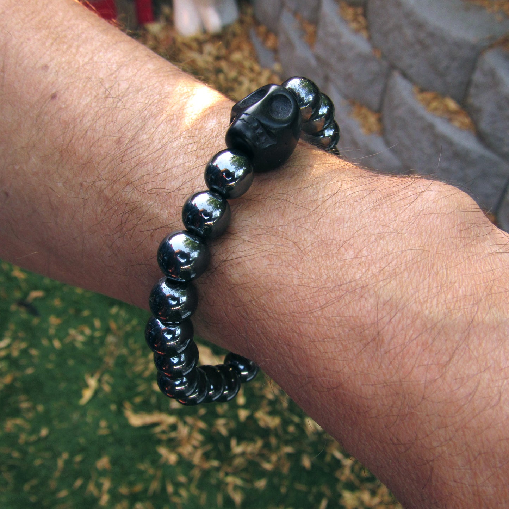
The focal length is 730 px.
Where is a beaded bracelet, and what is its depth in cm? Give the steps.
Pixel: (211, 217)
Opposite edges: (163, 390), (287, 80)
Size in the image = sqrt((287 - 163)^2 + (390 - 80)^2) = 334 px
Actual size ≈ 6.7 cm
Depth = focal length * actual size / size in the image = 730 * 6.7 / 334 = 14.6 cm
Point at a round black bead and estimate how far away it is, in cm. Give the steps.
Pixel: (182, 256)
Opposite edges: (157, 252), (210, 259)
Size in the image = sqrt((210 - 157)^2 + (259 - 252)^2) = 53 px
Actual size ≈ 1.0 cm
Depth = focal length * actual size / size in the image = 730 * 1.0 / 53 = 13.8 cm
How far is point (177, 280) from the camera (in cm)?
14.4
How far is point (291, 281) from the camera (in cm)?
14.2
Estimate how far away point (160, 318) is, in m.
0.147
